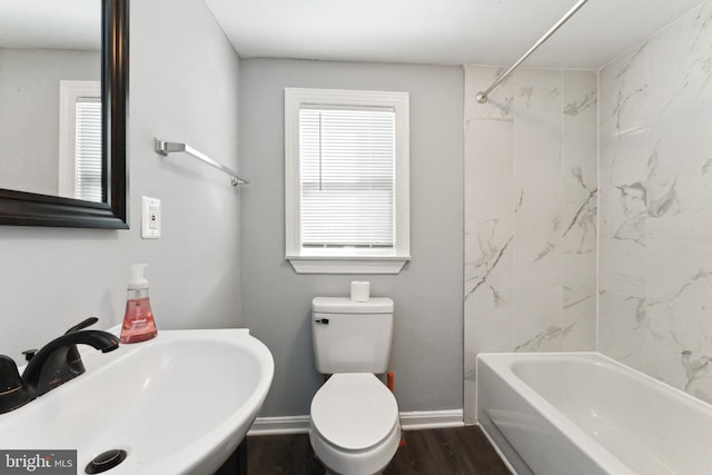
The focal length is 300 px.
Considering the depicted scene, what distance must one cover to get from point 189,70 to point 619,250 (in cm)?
230

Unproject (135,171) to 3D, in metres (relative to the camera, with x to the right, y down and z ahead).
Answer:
(-0.65, -0.19, 0.87)

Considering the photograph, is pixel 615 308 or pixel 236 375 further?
pixel 615 308

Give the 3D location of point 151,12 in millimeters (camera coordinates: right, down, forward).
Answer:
(-641, -706, 933)

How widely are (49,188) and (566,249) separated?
224 cm

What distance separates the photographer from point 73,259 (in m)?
0.67

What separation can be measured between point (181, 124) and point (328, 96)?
2.86 ft

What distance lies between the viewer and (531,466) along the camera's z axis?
4.15 ft

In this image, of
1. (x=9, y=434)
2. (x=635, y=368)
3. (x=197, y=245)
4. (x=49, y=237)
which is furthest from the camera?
(x=635, y=368)

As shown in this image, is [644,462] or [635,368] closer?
[644,462]

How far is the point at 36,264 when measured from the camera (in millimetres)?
596

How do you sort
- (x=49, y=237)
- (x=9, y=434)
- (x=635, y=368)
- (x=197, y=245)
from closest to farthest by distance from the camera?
(x=9, y=434) < (x=49, y=237) < (x=197, y=245) < (x=635, y=368)

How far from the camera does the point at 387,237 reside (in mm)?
1770

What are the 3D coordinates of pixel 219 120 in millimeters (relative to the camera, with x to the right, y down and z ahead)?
(-652, -559, 1421)

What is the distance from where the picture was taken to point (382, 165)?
1753 mm

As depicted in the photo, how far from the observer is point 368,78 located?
1.73 m

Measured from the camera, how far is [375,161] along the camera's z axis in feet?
5.75

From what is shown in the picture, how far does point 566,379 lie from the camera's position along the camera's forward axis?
1718 mm

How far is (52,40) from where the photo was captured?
2.00 feet

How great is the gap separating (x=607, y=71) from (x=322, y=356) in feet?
7.55

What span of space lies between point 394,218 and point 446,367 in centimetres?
95

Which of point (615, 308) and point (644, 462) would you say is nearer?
point (644, 462)

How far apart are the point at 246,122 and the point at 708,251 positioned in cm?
229
